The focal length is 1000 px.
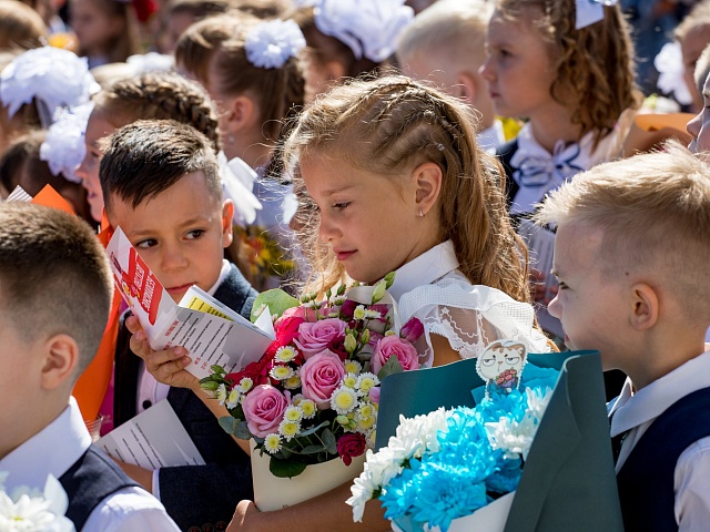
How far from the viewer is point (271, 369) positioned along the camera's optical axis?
2307 millimetres

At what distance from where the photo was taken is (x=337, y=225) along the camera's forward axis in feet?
8.29

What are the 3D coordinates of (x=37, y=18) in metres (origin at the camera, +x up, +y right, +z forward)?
(1.62, -2.08, 6.54)

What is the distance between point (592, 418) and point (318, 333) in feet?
2.45

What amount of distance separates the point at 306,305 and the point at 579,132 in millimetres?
2057

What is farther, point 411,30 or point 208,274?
point 411,30

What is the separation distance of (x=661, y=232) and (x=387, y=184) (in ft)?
2.55

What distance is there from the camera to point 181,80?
3.75 metres

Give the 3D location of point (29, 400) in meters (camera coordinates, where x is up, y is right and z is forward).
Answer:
(-0.26, -0.64, 1.95)

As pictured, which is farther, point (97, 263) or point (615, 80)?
point (615, 80)

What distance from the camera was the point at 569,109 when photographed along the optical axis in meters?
4.13

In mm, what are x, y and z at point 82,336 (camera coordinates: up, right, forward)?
(-141, -546, 1999)

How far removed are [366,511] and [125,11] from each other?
6.05 m

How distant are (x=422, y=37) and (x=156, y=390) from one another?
271 centimetres

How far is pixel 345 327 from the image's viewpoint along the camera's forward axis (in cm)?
234

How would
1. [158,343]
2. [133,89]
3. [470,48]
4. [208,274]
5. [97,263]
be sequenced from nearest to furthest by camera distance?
[97,263]
[158,343]
[208,274]
[133,89]
[470,48]

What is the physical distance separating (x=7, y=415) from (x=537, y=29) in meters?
2.91

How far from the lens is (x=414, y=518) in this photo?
1.69 m

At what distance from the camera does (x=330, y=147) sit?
8.43ft

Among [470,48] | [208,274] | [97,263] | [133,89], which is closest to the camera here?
[97,263]

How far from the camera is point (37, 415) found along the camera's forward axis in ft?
6.44

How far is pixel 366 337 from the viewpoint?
2.29 m

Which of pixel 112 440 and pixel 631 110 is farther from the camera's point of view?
pixel 631 110
